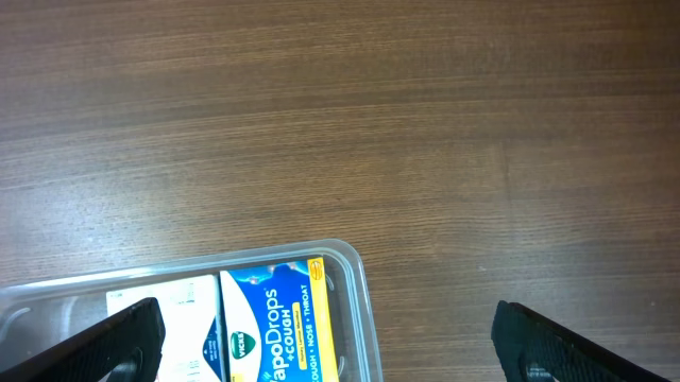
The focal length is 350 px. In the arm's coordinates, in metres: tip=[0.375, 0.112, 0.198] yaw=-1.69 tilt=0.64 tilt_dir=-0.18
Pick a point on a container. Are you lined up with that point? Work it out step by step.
Container: at (50, 308)
Spot straight below the gripper: (327, 282)
Gap right in the image: about -0.236 m
Gap up in the image: about -0.026 m
Image right, in the arm's axes = (cos(yaw), sin(yaw)) = (cos(-1.69), sin(-1.69)) = (-0.119, -0.993)
Image up, in the arm's axes = (-sin(yaw), cos(yaw)) = (0.993, -0.119)
Move = gap right * image right + gap up * image up = -0.236 * (-0.119, -0.993) + (-0.026) * (0.993, -0.119) = (0.002, 0.237) m
New position = tip + move = (0.375, 0.112) + (0.002, 0.237) = (0.377, 0.349) m
Distance to move = sqrt(0.002^2 + 0.237^2) = 0.237 m
Lined up (within 0.02 m)? 0.237 >= 0.02, so no
